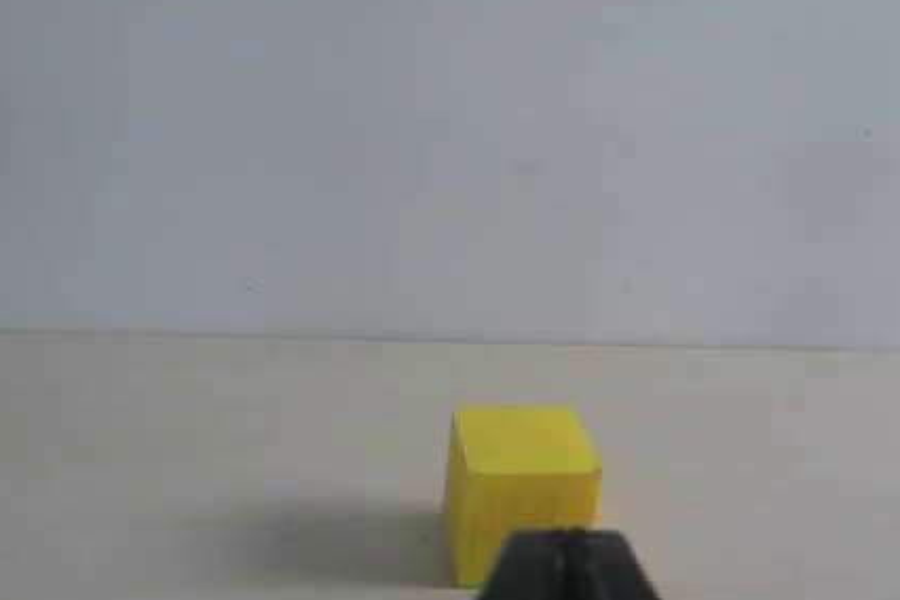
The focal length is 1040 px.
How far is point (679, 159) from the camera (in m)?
0.645
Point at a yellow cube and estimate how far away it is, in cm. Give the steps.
Location: (522, 467)
Endpoints: (446, 497), (598, 497)
Size in the image = 598 − 446 = 152 px
True size ≈ 7.1 cm
Distance from the camera = focal length × true size / size in the image = 1040 × 7.1 / 152 = 48.6 cm
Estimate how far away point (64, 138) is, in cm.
58.3
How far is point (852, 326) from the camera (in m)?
0.722
